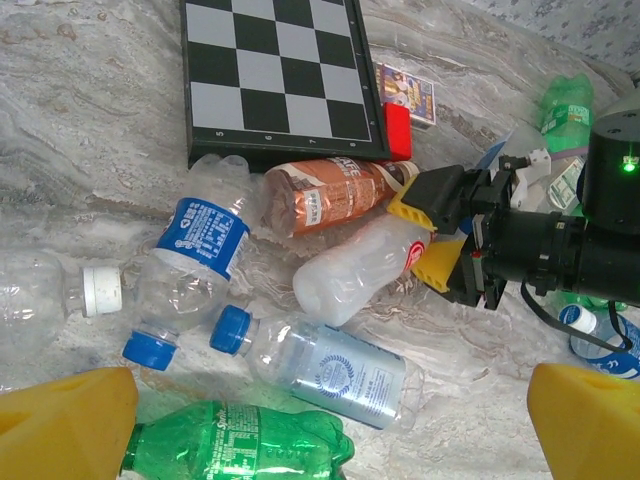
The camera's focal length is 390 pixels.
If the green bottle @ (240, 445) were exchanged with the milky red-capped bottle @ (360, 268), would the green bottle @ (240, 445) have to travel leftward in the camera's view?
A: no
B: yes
A

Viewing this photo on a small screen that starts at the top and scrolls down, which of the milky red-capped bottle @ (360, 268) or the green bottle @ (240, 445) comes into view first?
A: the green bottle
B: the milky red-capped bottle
B

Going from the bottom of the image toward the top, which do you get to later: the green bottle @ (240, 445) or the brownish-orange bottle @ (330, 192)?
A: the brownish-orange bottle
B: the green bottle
A

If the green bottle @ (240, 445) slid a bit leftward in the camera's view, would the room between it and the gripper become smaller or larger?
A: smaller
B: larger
B

